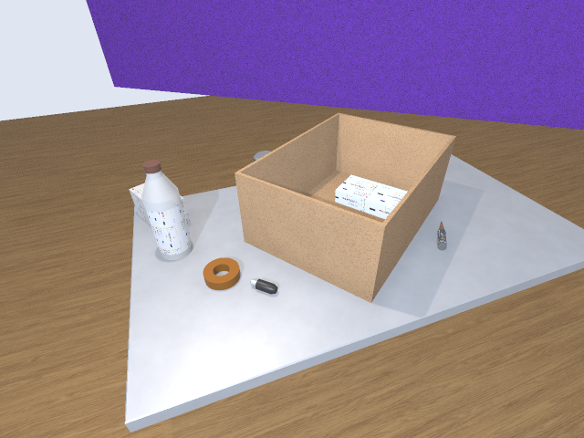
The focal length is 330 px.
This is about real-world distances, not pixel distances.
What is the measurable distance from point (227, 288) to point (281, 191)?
210 mm

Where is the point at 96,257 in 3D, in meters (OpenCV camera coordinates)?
(-1.181, 0.234, 1.997)

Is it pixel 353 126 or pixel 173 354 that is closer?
pixel 173 354

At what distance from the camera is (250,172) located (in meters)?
0.653

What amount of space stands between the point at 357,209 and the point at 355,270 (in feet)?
0.900

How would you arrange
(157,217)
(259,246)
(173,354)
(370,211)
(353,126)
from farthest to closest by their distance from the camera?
(353,126), (370,211), (259,246), (157,217), (173,354)

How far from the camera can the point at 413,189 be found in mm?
564

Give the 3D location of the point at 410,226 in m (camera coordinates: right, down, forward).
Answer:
(0.231, 0.015, 0.646)

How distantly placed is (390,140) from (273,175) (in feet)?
1.063

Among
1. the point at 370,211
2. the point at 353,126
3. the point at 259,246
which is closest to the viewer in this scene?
the point at 259,246

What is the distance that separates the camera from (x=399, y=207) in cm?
52.1

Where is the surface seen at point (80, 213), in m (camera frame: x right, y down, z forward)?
(-1.518, -0.036, 2.379)

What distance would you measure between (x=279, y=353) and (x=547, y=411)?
1330 mm

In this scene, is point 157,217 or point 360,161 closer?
point 157,217

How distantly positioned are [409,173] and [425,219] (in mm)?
136

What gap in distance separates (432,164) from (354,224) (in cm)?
23.8

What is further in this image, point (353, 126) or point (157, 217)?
point (353, 126)

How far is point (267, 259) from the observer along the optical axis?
67.9 cm

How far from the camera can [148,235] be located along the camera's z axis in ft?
2.464

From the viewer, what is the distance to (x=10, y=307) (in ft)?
5.602

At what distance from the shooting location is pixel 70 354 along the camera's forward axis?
1482 millimetres

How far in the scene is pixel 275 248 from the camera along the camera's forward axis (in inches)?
26.44

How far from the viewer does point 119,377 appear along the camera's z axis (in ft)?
4.564
